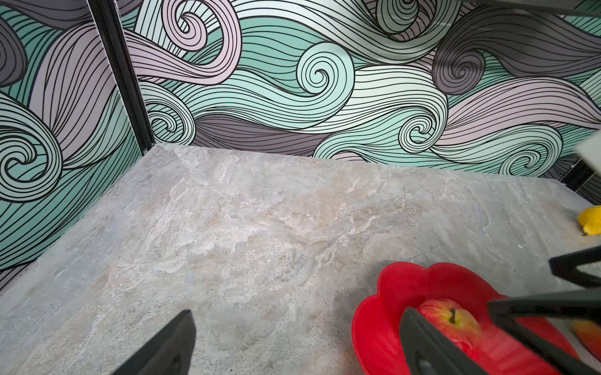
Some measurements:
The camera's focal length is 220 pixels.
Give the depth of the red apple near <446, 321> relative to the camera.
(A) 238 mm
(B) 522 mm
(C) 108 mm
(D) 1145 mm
A
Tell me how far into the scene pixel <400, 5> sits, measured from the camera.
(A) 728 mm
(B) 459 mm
B
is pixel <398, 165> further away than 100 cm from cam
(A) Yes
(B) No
B
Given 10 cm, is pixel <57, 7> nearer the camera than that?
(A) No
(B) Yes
A
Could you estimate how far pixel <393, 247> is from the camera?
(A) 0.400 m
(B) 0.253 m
A
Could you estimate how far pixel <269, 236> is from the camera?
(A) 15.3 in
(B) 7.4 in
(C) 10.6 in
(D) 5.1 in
A
